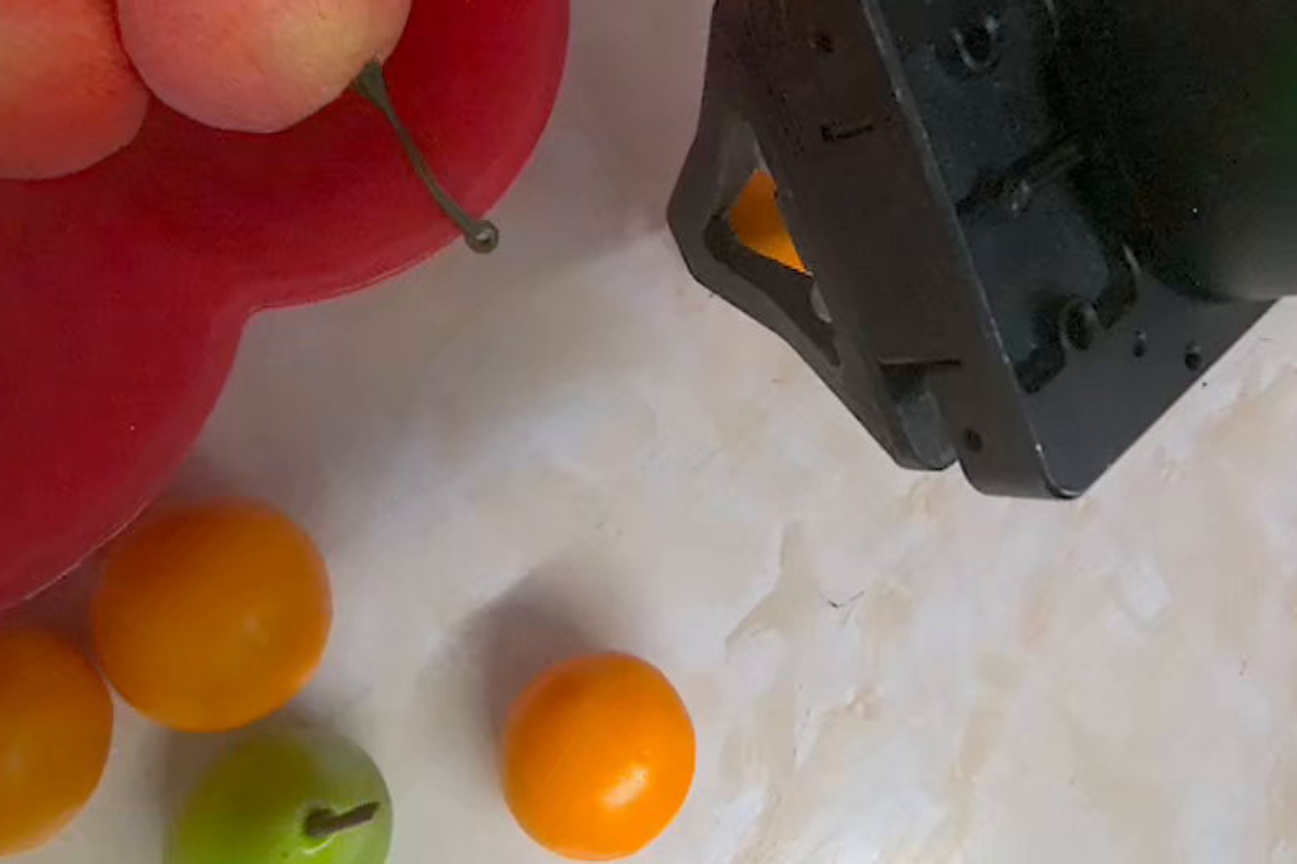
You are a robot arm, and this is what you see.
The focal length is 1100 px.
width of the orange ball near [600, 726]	0.03 m
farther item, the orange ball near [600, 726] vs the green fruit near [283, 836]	the orange ball
